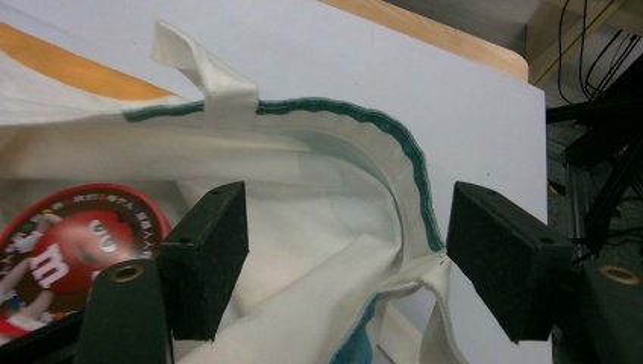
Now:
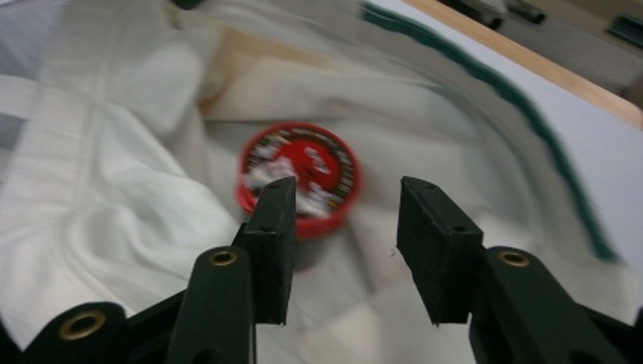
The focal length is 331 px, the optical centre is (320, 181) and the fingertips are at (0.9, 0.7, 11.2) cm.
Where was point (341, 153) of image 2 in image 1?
[140, 216]
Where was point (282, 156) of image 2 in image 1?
[51, 244]
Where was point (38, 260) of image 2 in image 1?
out of view
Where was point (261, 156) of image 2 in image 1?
[19, 252]
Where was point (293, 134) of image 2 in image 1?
[71, 204]
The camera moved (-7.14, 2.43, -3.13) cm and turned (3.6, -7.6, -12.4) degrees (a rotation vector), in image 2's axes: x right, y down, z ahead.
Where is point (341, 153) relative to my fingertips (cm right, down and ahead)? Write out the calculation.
In image 1: (140, 216)
Lens distortion: small
Corrected for the turn = (140, 216) rotated by (-3.6, 7.6, 12.4) degrees = (187, 201)
Shift in x = 187 − 341 = -154 px
Pixels from centre = 187 − 320 = -133 px
Depth = (focal length × move right − pixels from centre × move ahead) / shift = (331 × (-7.14) − (-133) × (-3.13)) / (-154) = (-2363.34 − 416.29) / (-154) = -2779.63 / (-154) = 18.0 cm
Right of the camera = (x − centre x) × depth / focal length = (341 − 320) × 18.0 / 331 = 1.1 cm
Down from the camera = (y − centre y) × depth / focal length = (153 − 181) × 18.0 / 331 = -1.5 cm
Offset = (right, down, depth) − fingertips = (1.1, -1.5, 18.0) − (0.9, 0.7, 11.2) = (0.2, -2.2, 6.8) cm
Is that point where the fingertips would close? no
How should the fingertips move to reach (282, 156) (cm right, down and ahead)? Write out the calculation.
In image 1: (51, 244)
Lens distortion: small
Corrected for the turn = (51, 244) rotated by (-3.6, 7.6, 12.4) degrees = (107, 209)
Shift in x = 107 − 282 = -175 px
Pixels from centre = 107 − 320 = -213 px
Depth = (focal length × move right − pixels from centre × move ahead) / shift = (331 × (-7.14) − (-213) × (-3.13)) / (-175) = (-2363.34 − 666.69) / (-175) = -3030.03 / (-175) = 17.3 cm
Right of the camera = (x − centre x) × depth / focal length = (282 − 320) × 17.3 / 331 = -2.0 cm
Down from the camera = (y − centre y) × depth / focal length = (156 − 181) × 17.3 / 331 = -1.3 cm
Offset = (right, down, depth) − fingertips = (-2.0, -1.3, 17.3) − (0.9, 0.7, 11.2) = (-2.9, -2.0, 6.1) cm
Is that point where the fingertips would close? no
